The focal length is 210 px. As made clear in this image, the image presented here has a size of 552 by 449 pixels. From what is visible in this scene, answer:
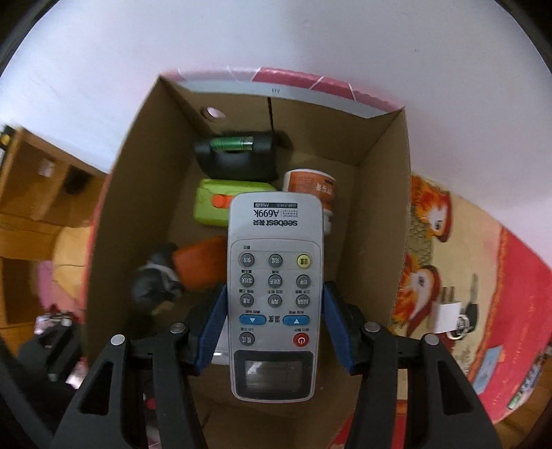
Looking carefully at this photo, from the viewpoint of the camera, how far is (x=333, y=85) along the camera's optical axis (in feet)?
0.347

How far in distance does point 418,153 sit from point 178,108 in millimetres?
228

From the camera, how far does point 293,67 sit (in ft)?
0.406

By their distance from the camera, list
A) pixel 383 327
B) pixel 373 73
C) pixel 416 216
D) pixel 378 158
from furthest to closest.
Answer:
1. pixel 416 216
2. pixel 378 158
3. pixel 373 73
4. pixel 383 327

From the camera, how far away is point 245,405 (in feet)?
0.524

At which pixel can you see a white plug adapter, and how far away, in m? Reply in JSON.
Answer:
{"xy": [447, 314], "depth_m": 0.148}

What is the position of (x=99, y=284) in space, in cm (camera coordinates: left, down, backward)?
(12.9, 3.9, -11.3)

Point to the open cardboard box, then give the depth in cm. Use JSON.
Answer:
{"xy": [145, 193], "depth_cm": 15.0}

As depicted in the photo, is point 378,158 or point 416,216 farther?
point 416,216

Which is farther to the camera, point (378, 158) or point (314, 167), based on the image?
point (314, 167)

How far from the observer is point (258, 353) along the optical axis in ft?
0.337

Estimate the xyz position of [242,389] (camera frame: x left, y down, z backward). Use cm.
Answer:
(1.9, 9.1, -9.6)

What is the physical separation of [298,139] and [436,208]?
0.163 m

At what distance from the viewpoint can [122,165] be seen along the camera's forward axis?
11.6 centimetres

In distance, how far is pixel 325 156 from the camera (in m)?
0.187

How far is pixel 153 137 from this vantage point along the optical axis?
0.449 feet

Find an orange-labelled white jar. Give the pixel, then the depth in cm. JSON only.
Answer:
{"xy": [311, 187], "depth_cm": 15.5}

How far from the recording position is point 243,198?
11.9cm

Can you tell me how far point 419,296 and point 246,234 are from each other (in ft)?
0.585

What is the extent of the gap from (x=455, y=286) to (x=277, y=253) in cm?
21.1
